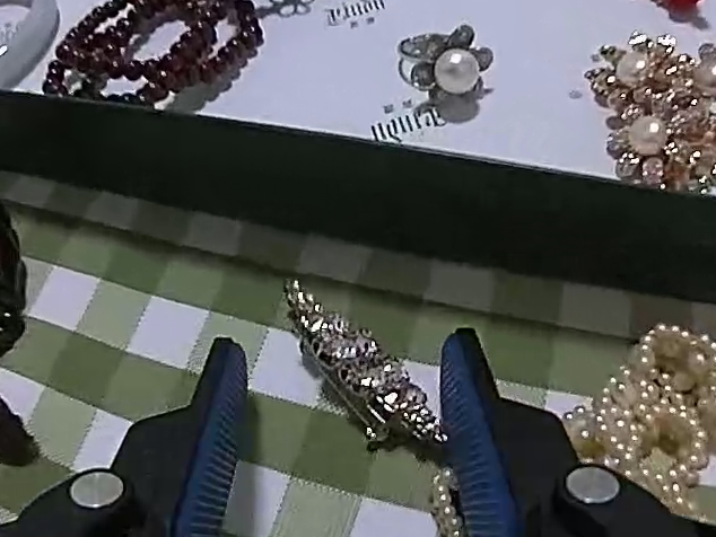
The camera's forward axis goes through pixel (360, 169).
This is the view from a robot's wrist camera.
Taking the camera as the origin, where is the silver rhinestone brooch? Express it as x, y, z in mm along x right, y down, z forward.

(5, 35, 126)

